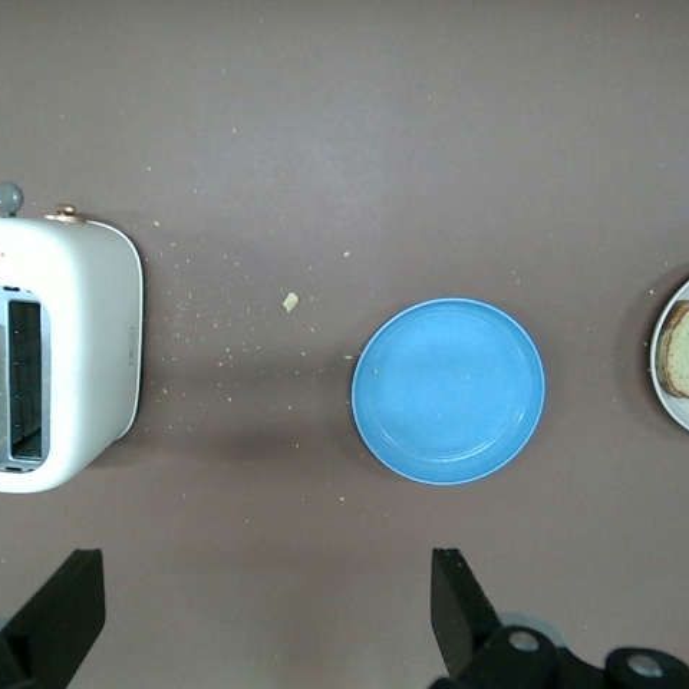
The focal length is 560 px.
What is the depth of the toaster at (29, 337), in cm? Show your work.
Physical size ≈ 21.7 cm
Edge pixels: (26, 491), (32, 219)
Apparent size = √((32 − 26)² + (491 − 219)²) = 272 px
Distance = focal length × physical size ÷ apparent size = 560 × 21.7 ÷ 272 = 44.7 cm
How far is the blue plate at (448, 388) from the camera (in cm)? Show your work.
Physical size ≈ 19.7 cm
Edge pixels: (352, 391), (543, 391)
Apparent size = 543 − 352 = 191 px
Distance = focal length × physical size ÷ apparent size = 560 × 19.7 ÷ 191 = 57.8 cm
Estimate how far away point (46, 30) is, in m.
0.535
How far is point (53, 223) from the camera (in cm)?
44.7
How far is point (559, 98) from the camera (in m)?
0.538
